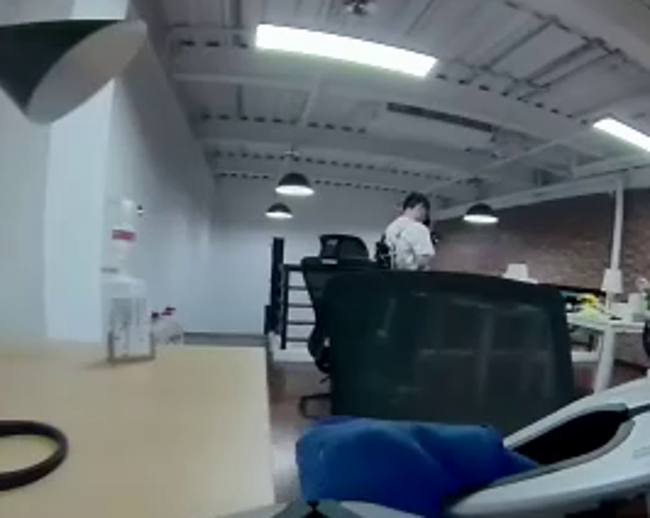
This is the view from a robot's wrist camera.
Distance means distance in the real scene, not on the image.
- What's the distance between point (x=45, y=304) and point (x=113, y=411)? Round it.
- Best guess: 0.9 m.
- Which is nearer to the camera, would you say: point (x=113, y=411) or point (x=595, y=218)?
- Point (x=113, y=411), by the look of it.
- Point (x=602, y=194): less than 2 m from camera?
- No.
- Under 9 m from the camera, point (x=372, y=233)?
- Yes.
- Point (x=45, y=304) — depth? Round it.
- 1.1 m from the camera.
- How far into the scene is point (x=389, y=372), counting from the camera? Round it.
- About 0.6 m.
